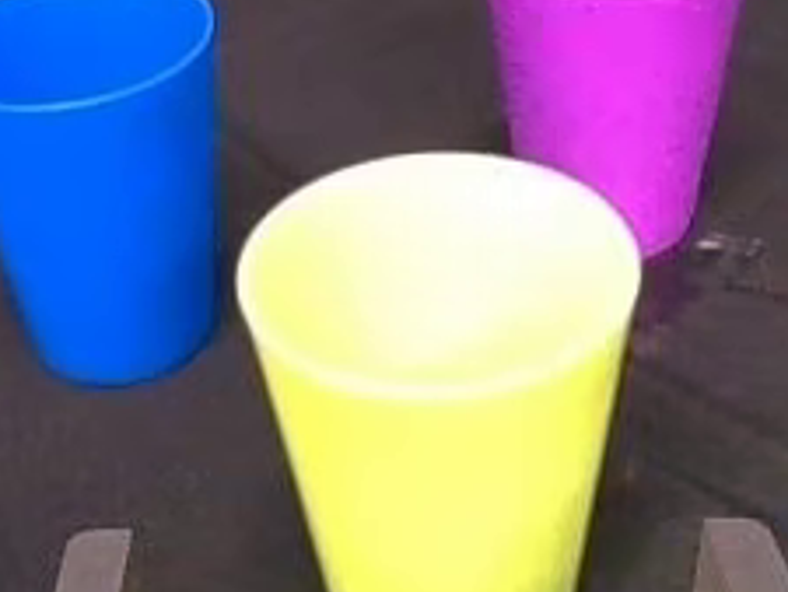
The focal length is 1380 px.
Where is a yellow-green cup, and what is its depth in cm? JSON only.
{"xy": [432, 299], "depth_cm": 25.0}
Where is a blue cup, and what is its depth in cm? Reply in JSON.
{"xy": [75, 222], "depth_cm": 28.9}
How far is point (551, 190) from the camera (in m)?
0.236
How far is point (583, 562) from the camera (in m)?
0.268
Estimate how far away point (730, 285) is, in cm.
33.7
